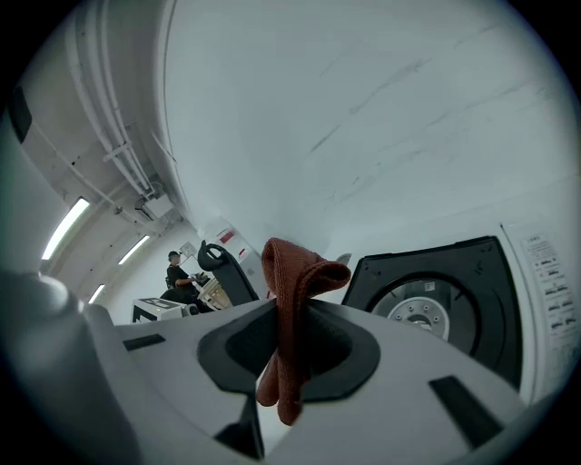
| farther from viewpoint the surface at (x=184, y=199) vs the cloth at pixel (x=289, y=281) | The surface at (x=184, y=199). |
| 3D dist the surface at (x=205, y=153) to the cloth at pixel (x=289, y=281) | 936 mm. |
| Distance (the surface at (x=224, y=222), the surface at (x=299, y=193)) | 1041 mm. |
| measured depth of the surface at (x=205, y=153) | 683 mm. |
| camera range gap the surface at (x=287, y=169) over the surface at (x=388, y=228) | 86 mm. |
